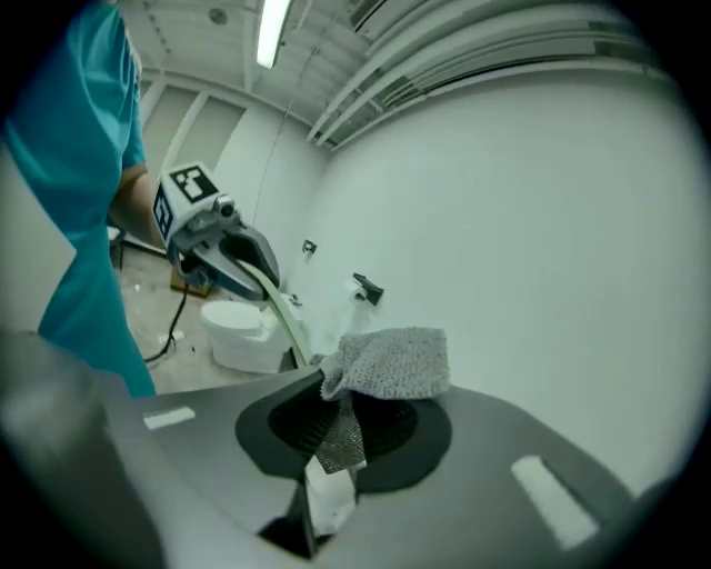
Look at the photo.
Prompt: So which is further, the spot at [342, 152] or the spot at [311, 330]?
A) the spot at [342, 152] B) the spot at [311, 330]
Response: A)

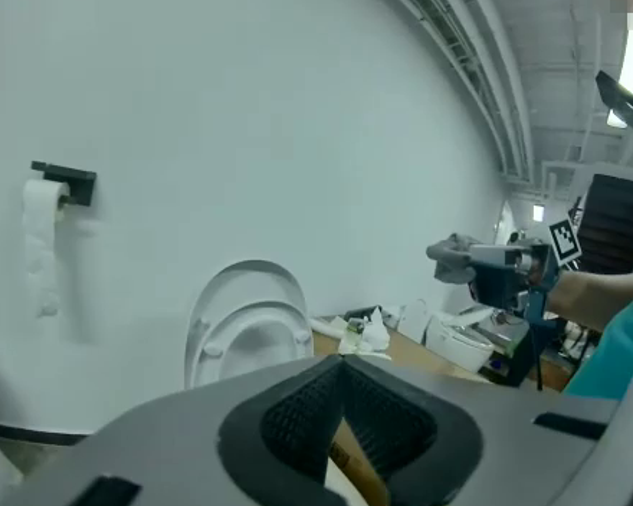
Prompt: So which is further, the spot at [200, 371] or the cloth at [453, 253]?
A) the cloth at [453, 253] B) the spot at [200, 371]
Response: B)

